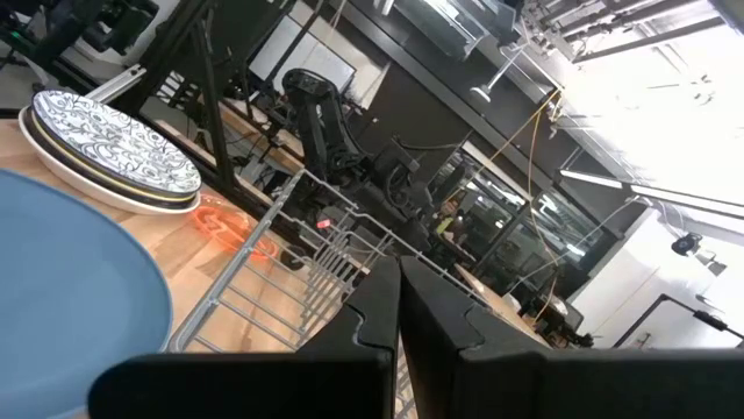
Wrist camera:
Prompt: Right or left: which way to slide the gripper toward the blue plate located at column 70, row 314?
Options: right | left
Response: left

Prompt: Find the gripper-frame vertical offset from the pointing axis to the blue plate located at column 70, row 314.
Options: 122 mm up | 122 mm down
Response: 122 mm down

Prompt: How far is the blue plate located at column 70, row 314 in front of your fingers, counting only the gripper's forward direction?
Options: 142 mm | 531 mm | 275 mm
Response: 142 mm

